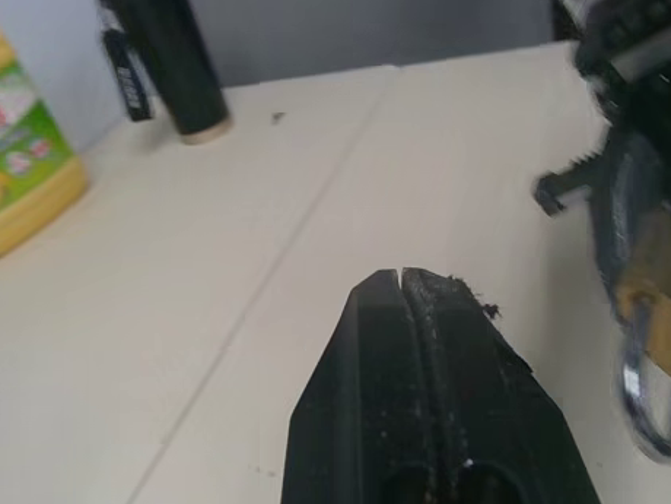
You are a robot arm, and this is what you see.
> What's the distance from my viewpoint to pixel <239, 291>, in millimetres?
About 434 millimetres
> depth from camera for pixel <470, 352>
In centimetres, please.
About 7.0 centimetres
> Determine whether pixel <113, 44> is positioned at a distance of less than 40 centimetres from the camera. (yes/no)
No
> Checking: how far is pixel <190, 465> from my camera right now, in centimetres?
About 31.9 centimetres
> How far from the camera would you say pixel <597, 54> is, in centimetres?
About 15.1 centimetres
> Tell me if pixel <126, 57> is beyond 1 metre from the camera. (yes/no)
No
